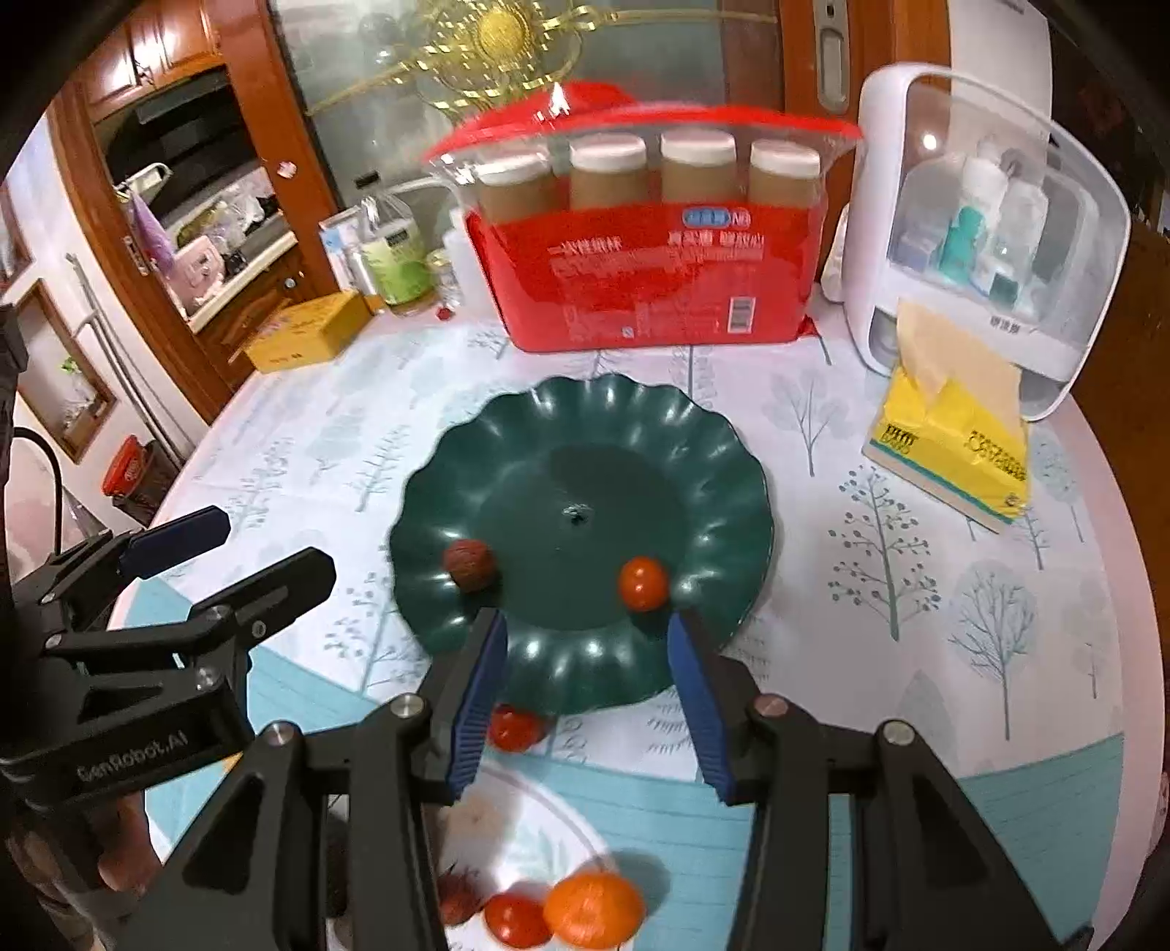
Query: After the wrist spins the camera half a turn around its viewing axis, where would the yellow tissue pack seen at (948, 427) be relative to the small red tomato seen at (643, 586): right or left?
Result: Left.
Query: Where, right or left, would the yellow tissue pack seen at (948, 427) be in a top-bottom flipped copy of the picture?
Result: Right.
